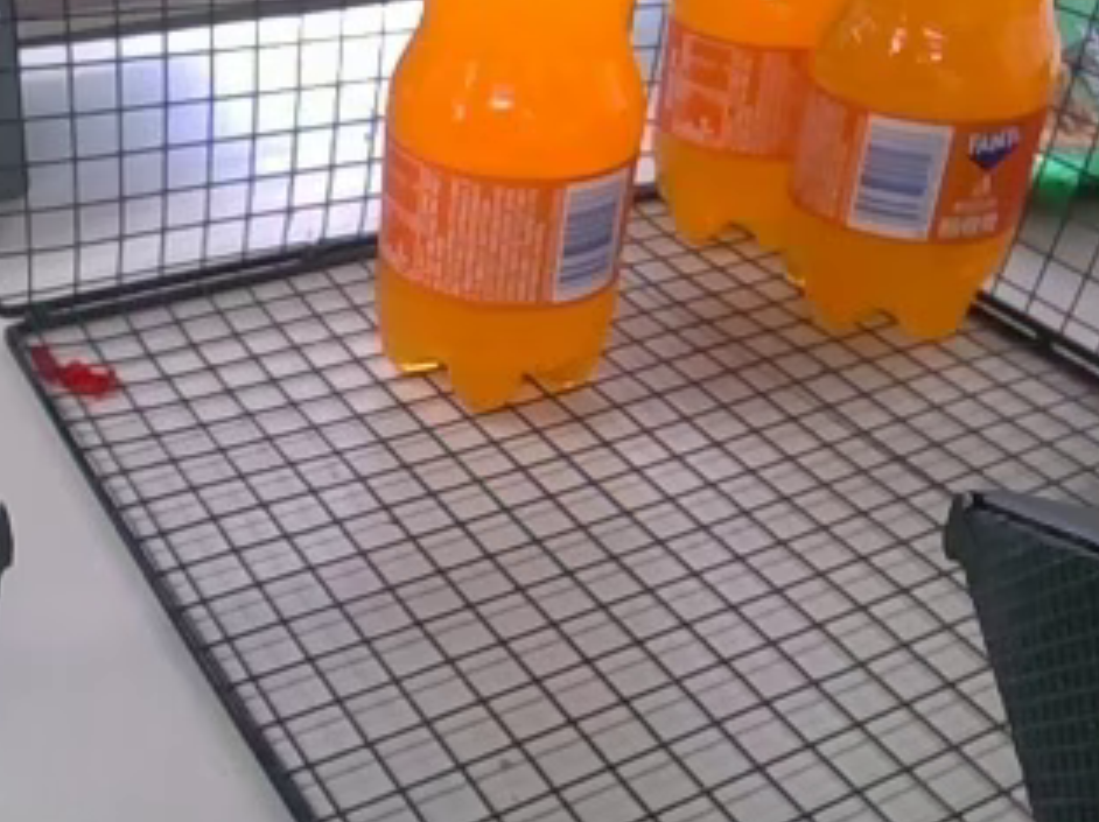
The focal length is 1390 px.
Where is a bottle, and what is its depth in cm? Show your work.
Location: (519, 99)
Endpoints: (414, 34), (633, 61)
Apparent size = √((633 − 414)² + (61 − 34)²) = 221 px
Real size ≈ 5.2 cm
Depth = focal length × real size ÷ apparent size = 1390 × 5.2 ÷ 221 = 32.7 cm
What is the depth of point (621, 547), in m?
0.329
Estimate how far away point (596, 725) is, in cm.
28.4
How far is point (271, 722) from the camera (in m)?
0.284
